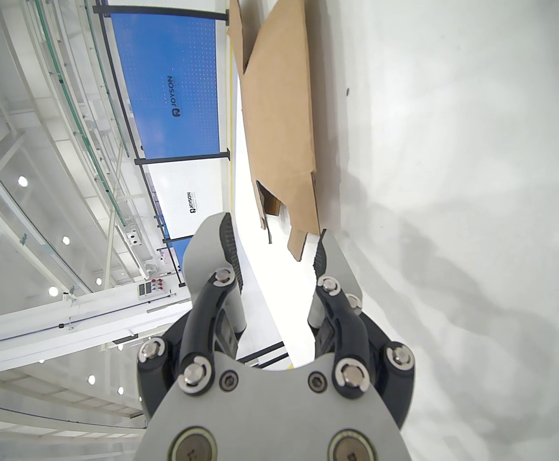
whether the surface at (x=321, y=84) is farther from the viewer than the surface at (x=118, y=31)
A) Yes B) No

B) No

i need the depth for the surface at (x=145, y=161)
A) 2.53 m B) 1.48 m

A) 2.53 m

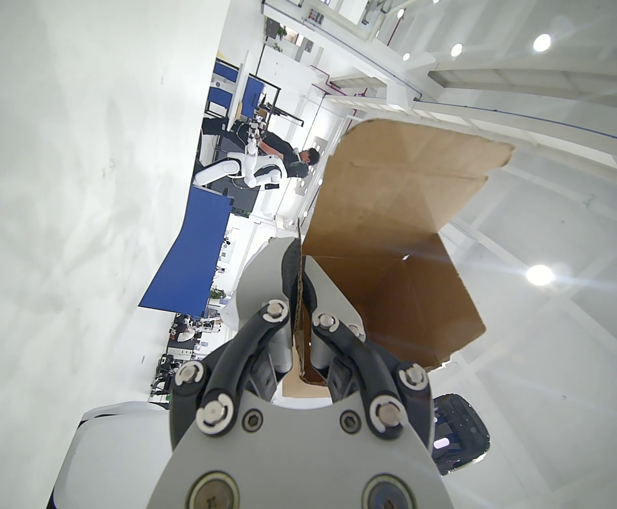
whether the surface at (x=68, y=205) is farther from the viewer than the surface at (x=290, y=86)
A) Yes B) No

B) No

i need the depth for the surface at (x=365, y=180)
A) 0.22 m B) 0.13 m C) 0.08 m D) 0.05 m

B) 0.13 m

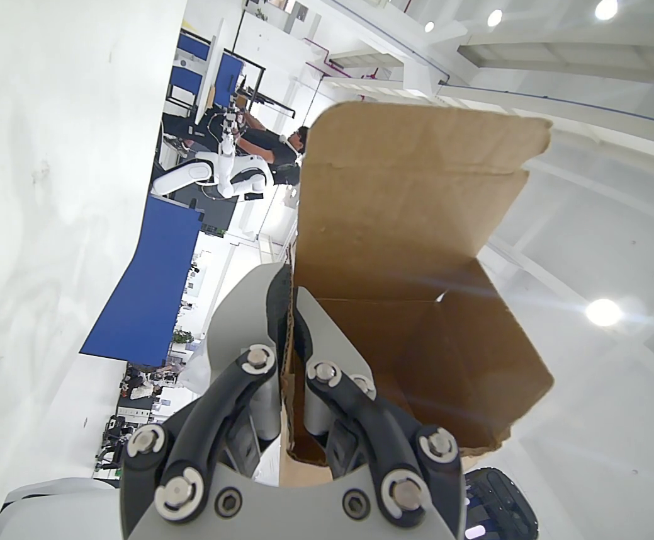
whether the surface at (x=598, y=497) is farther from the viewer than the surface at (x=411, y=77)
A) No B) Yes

A) No

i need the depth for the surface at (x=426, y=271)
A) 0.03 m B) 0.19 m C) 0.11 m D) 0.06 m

B) 0.19 m

